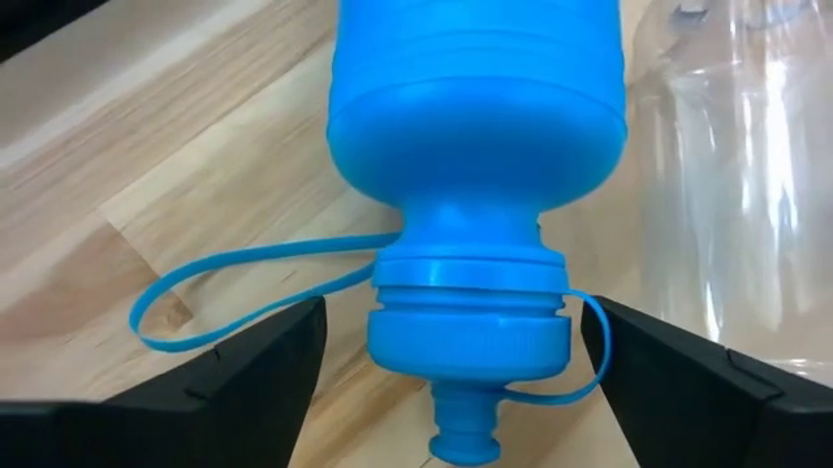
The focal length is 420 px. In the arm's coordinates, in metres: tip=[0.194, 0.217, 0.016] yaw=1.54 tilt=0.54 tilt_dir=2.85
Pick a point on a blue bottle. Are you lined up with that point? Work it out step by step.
Blue bottle: pixel (477, 169)
Going straight down, the gripper lands at: (459, 312)
Offset right in the image ~ -0.005 m (measured parallel to the ground, though from here the point appears right of the landing spot)
Offset up in the image ~ 0.027 m
Image right, in the arm's axes = (cos(yaw), sin(yaw)) = (cos(1.54), sin(1.54)) = (0.031, 1.000)
Image up, in the arm's axes = (-sin(yaw), cos(yaw)) = (-1.000, 0.031)
Move = offset right * image right + offset up * image up = -0.005 * (0.031, 1.000) + 0.027 * (-1.000, 0.031) = (-0.027, -0.004) m
Goal = tip + move = (0.194, 0.217) + (-0.027, -0.004) = (0.167, 0.213) m
Length of the move = sqrt((-0.027)**2 + (-0.004)**2) = 0.027 m
Lined up (within 0.02 m)? 0.027 >= 0.02, so no
